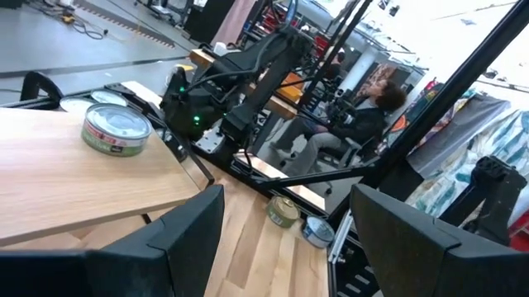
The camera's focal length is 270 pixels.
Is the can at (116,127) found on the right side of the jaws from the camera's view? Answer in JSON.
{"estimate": false}
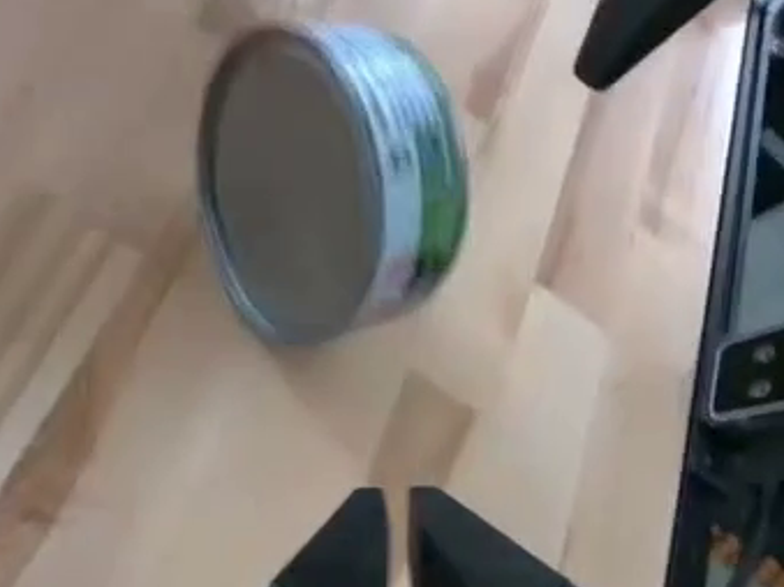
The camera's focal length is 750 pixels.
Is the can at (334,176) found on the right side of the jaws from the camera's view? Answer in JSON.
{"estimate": false}
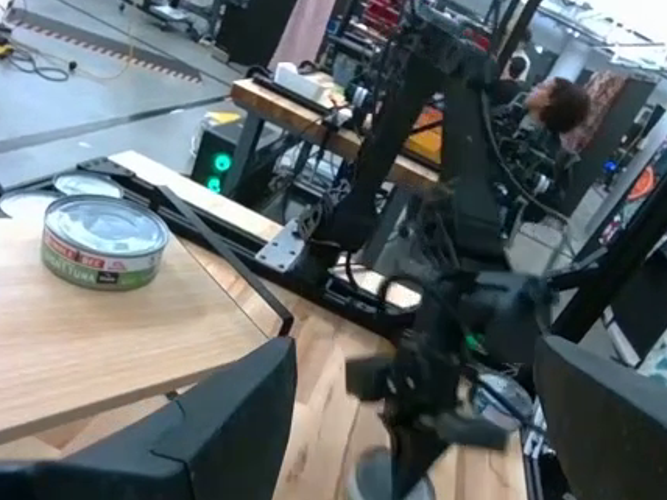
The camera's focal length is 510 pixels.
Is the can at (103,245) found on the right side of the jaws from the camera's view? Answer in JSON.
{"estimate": false}
